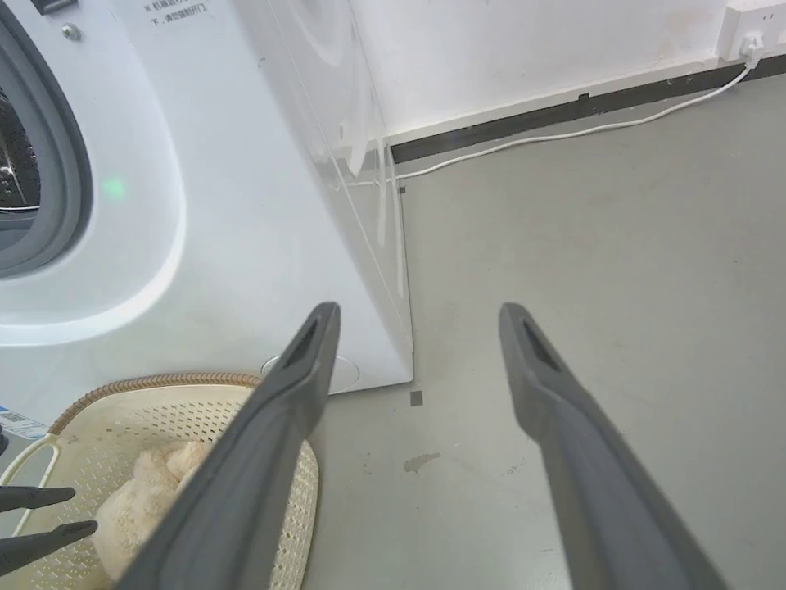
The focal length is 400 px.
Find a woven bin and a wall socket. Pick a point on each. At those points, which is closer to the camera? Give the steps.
Woven bin: at (145, 412), depth ~ 48.1 cm
Wall socket: at (756, 23), depth ~ 66.9 cm
Compare the depths: 48.1 < 66.9
Closer to the camera: woven bin
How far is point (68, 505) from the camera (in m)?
0.429
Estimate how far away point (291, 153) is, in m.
0.256
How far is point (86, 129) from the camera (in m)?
0.257
